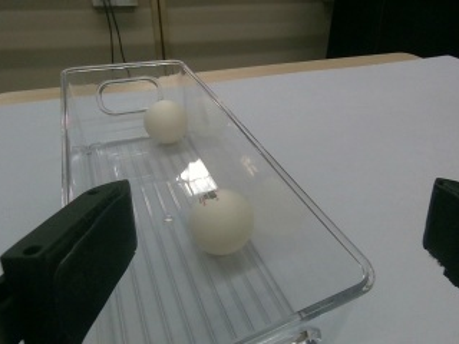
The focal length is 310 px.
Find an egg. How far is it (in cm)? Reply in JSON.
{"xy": [221, 217], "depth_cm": 17.9}
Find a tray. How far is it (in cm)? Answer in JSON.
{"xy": [194, 297], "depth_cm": 18.2}
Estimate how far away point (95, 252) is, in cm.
6.8
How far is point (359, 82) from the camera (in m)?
0.472
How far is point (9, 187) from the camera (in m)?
0.249
